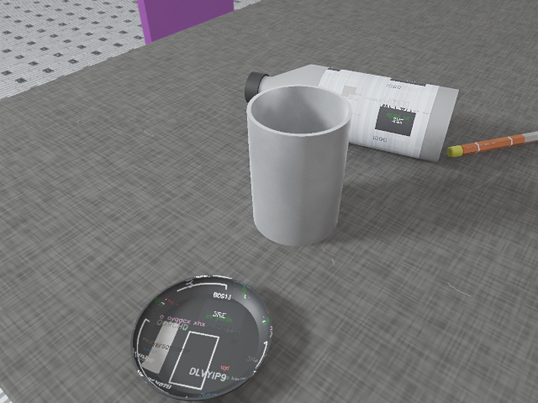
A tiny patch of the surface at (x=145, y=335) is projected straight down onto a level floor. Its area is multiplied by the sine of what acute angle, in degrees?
47 degrees
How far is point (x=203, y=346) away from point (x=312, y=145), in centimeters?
12.6 cm
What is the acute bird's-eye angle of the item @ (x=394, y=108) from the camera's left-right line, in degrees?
25 degrees
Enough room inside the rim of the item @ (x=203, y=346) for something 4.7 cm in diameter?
yes
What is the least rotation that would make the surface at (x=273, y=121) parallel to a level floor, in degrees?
90 degrees
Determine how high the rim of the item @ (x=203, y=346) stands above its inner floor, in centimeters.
0.9 cm
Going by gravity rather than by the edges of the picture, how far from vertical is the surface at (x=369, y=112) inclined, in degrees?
26 degrees
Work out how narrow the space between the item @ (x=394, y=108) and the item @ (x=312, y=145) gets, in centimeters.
5.8 cm
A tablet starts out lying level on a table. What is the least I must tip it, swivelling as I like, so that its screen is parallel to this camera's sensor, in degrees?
49 degrees
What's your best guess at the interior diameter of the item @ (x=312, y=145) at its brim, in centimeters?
5.9 cm
